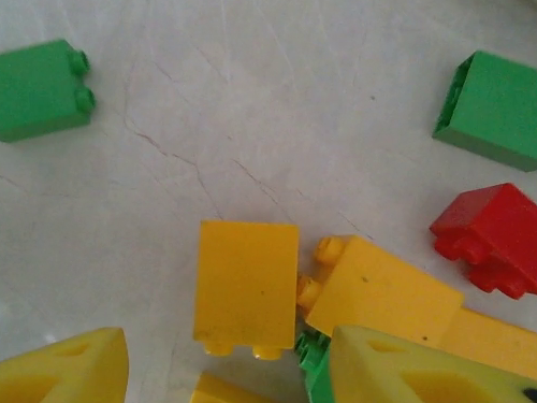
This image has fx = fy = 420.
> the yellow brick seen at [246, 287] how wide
31 millimeters
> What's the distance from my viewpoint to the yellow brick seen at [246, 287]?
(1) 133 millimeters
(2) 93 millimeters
(1)
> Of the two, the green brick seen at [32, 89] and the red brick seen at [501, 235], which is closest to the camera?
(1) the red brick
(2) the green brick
(1)
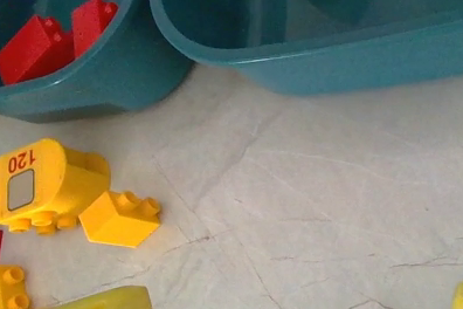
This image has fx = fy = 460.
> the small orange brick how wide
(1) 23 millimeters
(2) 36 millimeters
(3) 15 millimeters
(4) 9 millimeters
(2)
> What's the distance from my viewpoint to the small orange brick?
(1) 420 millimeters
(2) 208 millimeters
(2)
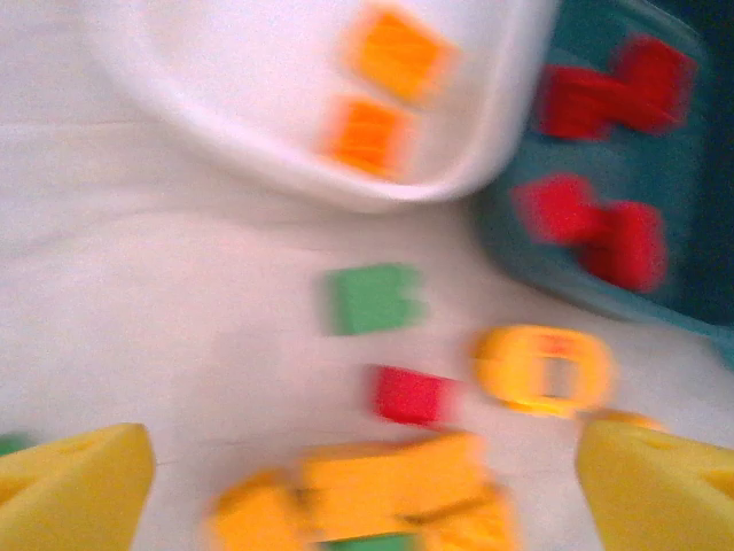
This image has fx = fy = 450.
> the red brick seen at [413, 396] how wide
24 millimeters
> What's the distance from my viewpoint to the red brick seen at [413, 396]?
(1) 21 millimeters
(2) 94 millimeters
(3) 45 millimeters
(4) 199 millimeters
(4)
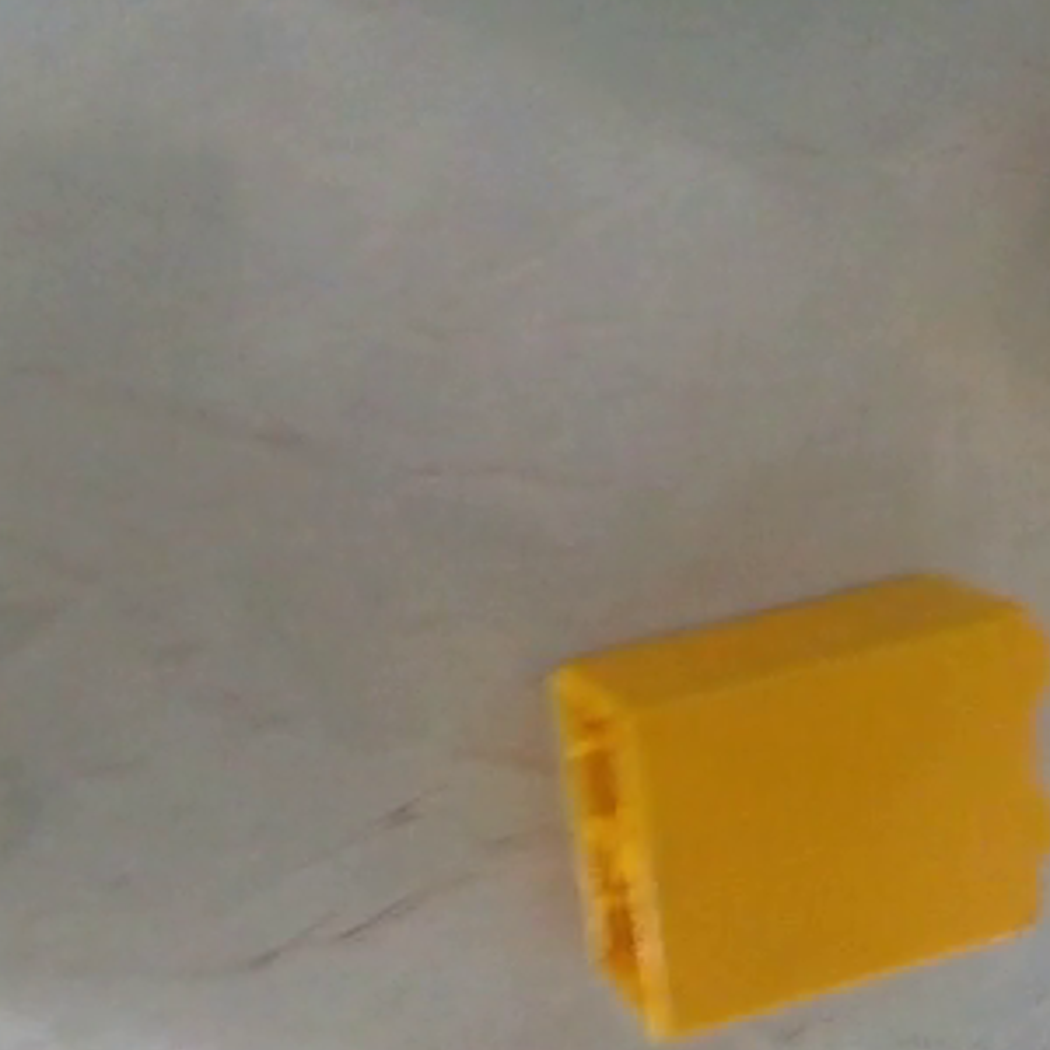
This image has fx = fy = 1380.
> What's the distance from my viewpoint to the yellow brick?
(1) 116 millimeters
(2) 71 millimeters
(1)
